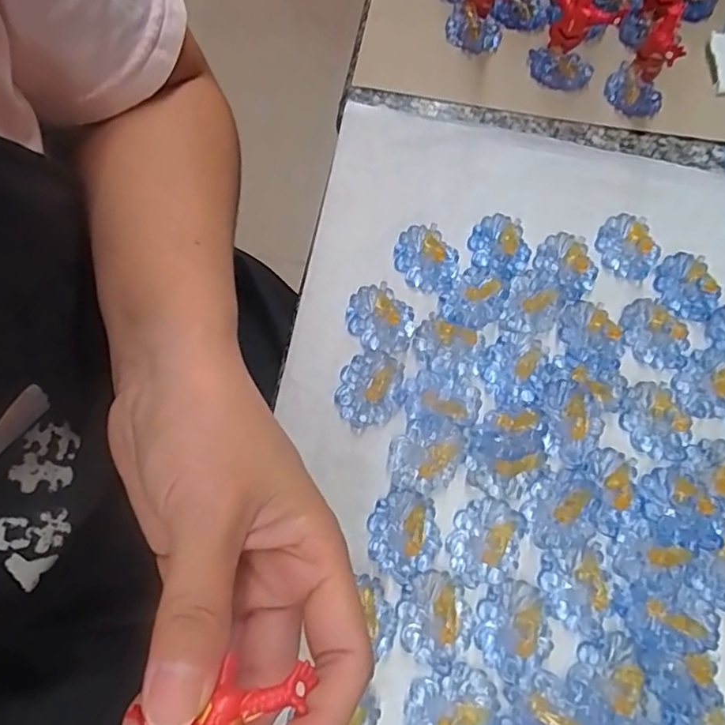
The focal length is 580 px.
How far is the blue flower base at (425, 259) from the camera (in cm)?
29.7
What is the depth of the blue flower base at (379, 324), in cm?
28.5
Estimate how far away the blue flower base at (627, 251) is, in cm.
30.6
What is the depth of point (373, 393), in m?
0.266
